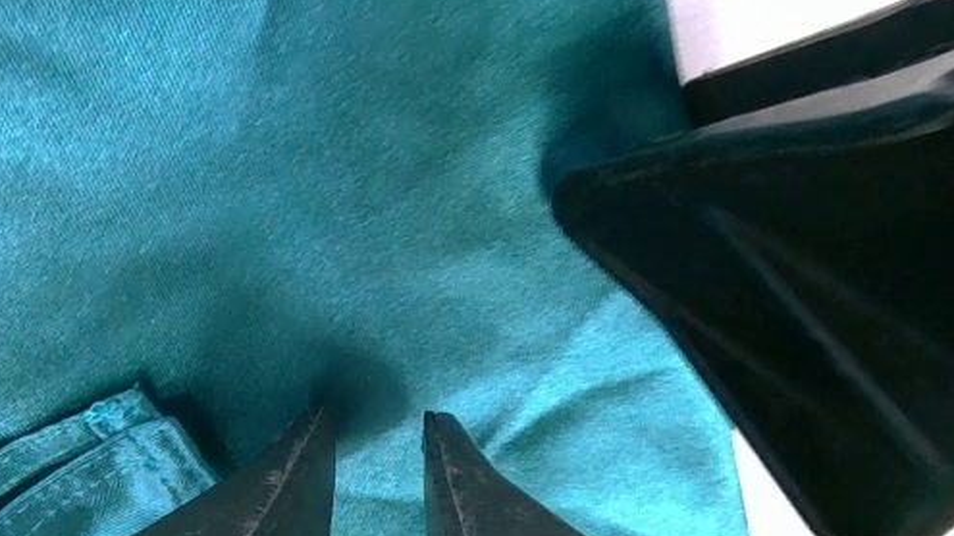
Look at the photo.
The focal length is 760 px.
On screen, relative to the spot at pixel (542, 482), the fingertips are higher.
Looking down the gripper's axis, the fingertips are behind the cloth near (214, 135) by 0.020 m.
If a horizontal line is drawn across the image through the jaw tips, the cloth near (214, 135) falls above it.
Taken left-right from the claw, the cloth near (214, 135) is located 0.025 m to the left.
